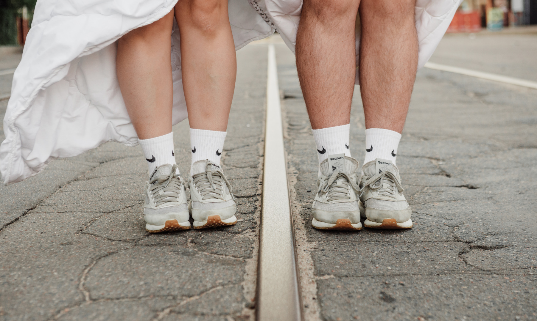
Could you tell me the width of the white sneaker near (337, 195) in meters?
0.09 meters.

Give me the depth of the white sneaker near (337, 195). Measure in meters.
1.64 meters.

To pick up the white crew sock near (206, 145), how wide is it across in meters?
0.08 meters.

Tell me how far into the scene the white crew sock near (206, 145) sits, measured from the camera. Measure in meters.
1.69 meters.

